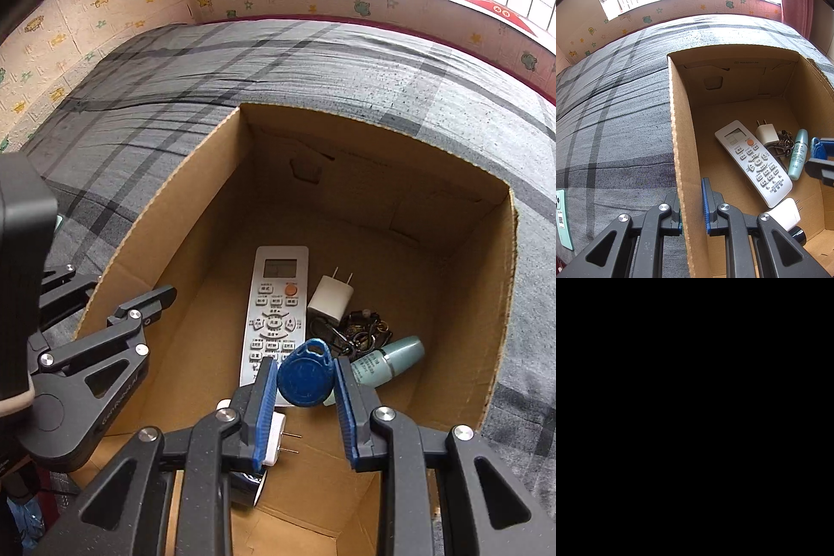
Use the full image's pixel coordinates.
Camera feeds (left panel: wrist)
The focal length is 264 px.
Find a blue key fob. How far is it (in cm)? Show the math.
Pixel: (306, 379)
Opposite edges: (283, 397), (332, 356)
Apparent span = √((332 - 283)² + (397 - 356)²) = 64 px
Real span ≈ 2.9 cm
Depth = focal length × real span / apparent span = 264 × 2.9 / 64 = 12.0 cm
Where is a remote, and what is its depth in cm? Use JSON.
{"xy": [274, 308], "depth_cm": 20.2}
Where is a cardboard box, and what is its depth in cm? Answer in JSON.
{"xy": [460, 300], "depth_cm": 17.3}
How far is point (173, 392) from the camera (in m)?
0.205
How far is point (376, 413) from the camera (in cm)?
7.7
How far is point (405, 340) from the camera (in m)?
0.190
